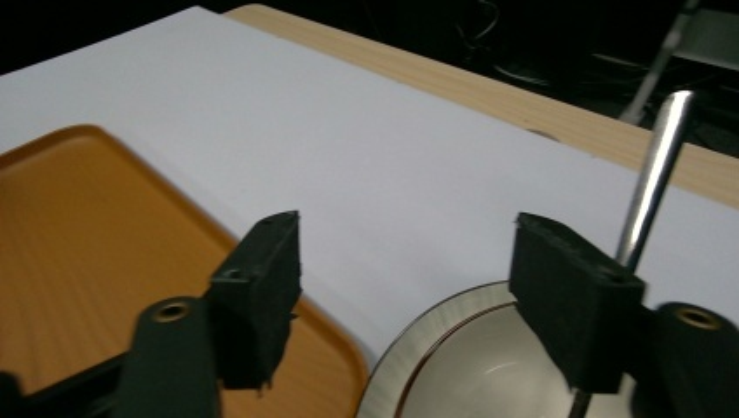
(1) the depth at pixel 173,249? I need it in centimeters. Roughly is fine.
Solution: 26 centimeters, roughly.
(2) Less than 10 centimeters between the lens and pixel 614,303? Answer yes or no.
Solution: yes
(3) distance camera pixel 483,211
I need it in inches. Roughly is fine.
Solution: Looks like 11 inches.
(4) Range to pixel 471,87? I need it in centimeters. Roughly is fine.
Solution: Depth: 42 centimeters.
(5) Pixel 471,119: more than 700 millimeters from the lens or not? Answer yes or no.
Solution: no
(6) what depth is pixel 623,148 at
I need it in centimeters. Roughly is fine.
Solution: Roughly 34 centimeters from the viewpoint.
